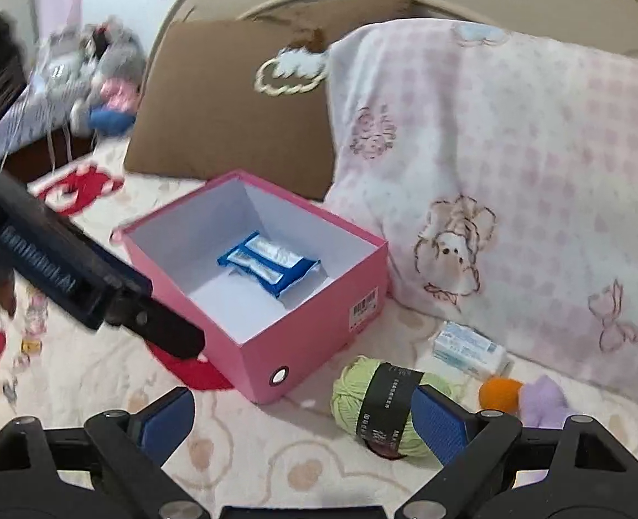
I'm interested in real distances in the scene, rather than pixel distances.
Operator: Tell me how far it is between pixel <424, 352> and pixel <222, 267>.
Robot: ~31.5 centimeters
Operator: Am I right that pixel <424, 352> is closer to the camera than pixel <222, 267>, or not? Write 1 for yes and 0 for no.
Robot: 1
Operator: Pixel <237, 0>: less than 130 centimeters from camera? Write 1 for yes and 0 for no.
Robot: 1
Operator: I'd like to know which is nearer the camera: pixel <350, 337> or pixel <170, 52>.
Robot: That would be pixel <350, 337>.
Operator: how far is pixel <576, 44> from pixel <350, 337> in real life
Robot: My estimate is 46.2 centimeters.
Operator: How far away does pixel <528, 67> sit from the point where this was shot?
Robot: The depth is 40.0 centimeters.
